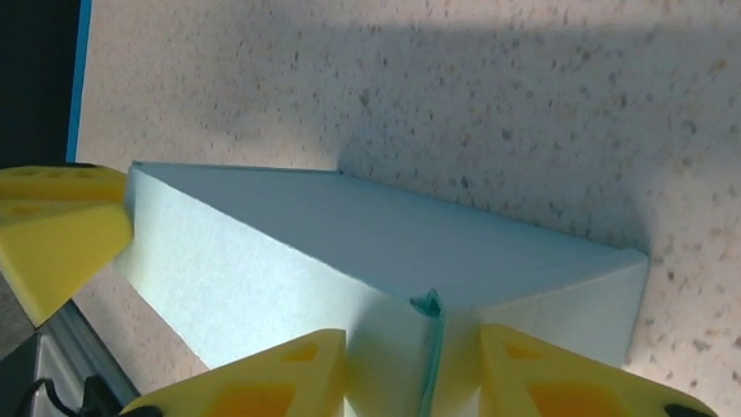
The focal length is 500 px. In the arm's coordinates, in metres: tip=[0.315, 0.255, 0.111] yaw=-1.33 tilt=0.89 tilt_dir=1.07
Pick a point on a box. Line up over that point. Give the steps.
Box: at (373, 250)
Where the gripper would land: (408, 352)
Error right in the image ≈ -0.019 m
Error up in the image ≈ 0.017 m
Image right, in the arm's axes = (cos(yaw), sin(yaw)) = (cos(-1.33), sin(-1.33)) = (0.238, -0.971)
Image up, in the arm's axes = (-sin(yaw), cos(yaw)) = (0.971, 0.238)
Move = error right × image right + error up × image up = -0.019 × (0.238, -0.971) + 0.017 × (0.971, 0.238) = (0.012, 0.022) m
Target = tip + move = (0.315, 0.255) + (0.012, 0.022) = (0.327, 0.277) m
Distance to move = √(0.012² + 0.022²) = 0.025 m
Already lined up (within 0.02 m)? 0.025 ≥ 0.02, so no
